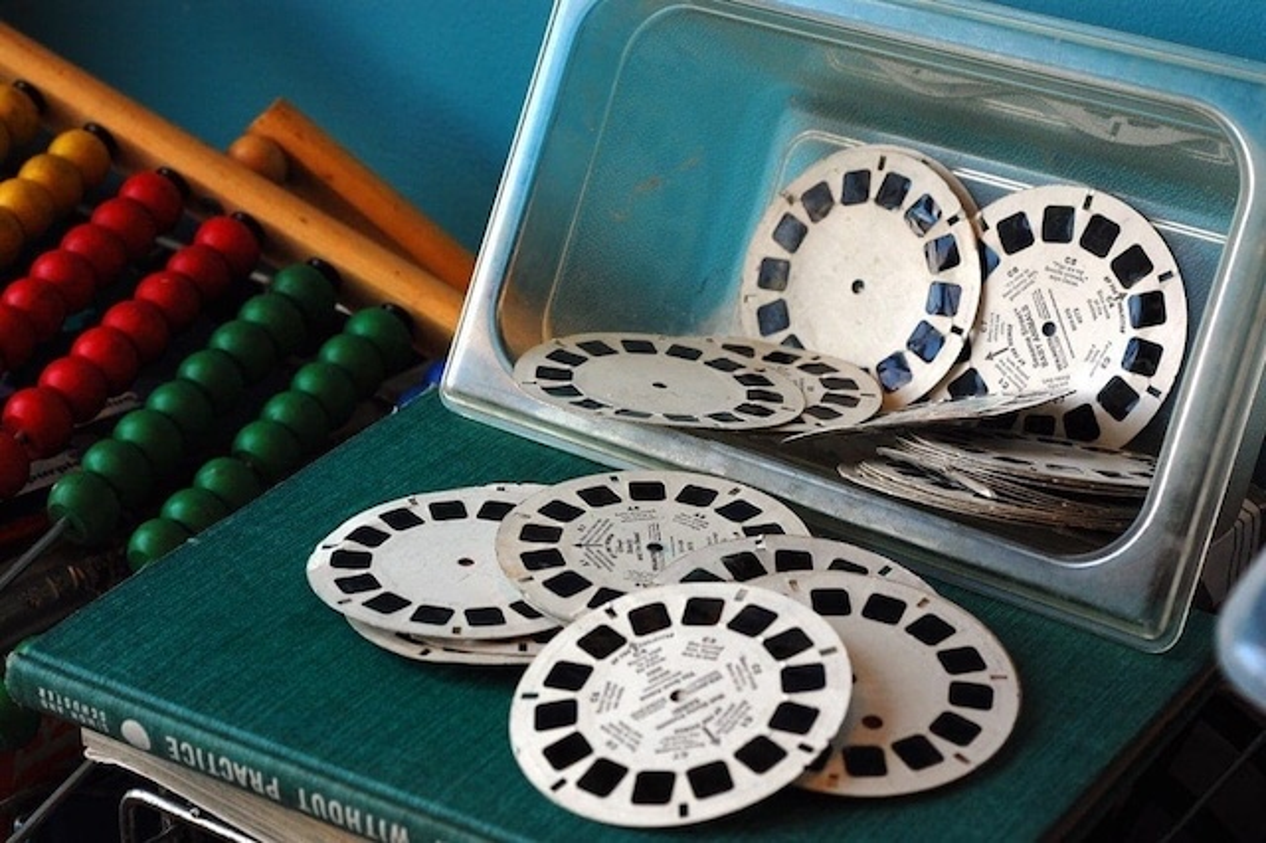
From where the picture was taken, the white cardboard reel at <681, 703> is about 74 cm away.
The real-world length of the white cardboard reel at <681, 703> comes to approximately 9 cm.
